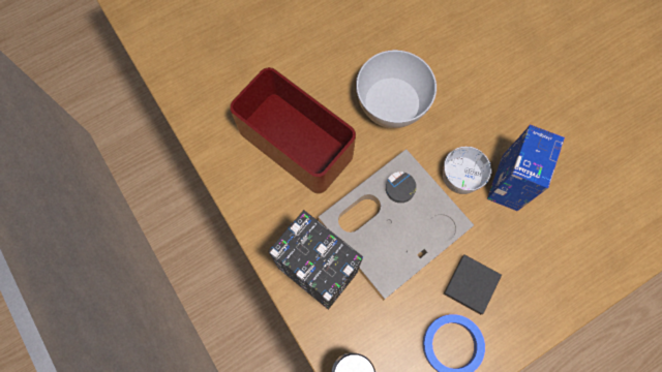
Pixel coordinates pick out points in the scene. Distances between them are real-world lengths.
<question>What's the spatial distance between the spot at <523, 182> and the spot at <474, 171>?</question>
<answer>around 155 millimetres</answer>
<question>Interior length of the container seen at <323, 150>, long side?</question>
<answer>around 203 millimetres</answer>
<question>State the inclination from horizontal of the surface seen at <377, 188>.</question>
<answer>around 0°</answer>
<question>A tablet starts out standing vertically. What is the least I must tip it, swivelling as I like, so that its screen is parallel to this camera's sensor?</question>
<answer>around 73°</answer>
